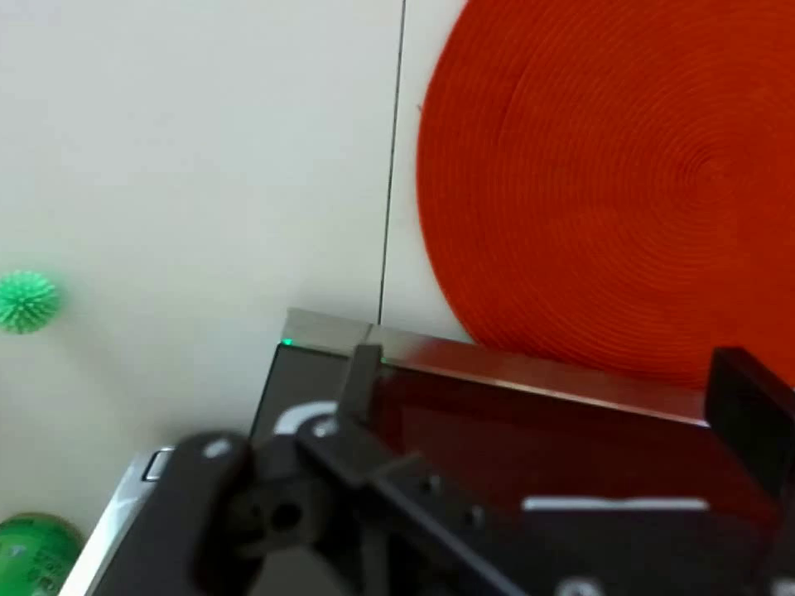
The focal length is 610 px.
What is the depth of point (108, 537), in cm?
34.3
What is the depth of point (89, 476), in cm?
44.7
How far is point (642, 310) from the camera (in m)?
0.412
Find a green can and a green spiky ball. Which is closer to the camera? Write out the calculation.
Green can: at (21, 561), depth ≈ 42.4 cm
Green spiky ball: at (21, 299), depth ≈ 35.9 cm
Compare the depths: 35.9 < 42.4
Closer: green spiky ball
